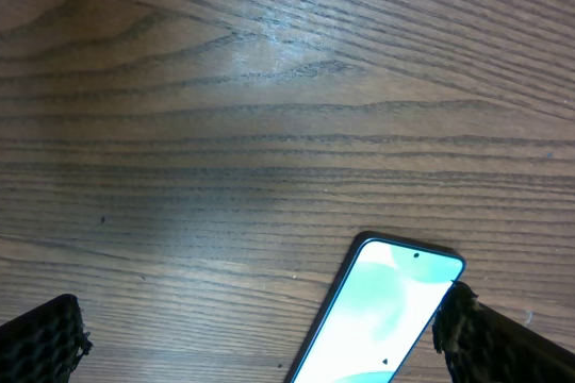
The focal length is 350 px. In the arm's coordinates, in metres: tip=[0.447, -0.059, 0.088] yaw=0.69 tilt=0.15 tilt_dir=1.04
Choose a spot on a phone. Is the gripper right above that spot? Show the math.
Phone: at (399, 271)
Going straight down, the gripper lands at: (222, 187)
Gap right in the image ≈ 0.106 m
Gap up in the image ≈ -0.057 m
Image right, in the arm's axes = (cos(yaw), sin(yaw)) = (cos(0.69), sin(0.69)) = (0.771, 0.637)
Image up, in the arm's axes = (-sin(yaw), cos(yaw)) = (-0.637, 0.771)
Move = gap right × image right + gap up × image up = 0.106 × (0.771, 0.637) + (-0.057) × (-0.637, 0.771) = (0.118, 0.024) m
Goal = tip + move = (0.447, -0.059) + (0.118, 0.024) = (0.565, -0.035) m
Distance to move = √(0.118² + 0.024²) = 0.120 m
Lined up (within 0.02 m)? 0.120 ≥ 0.02, so no
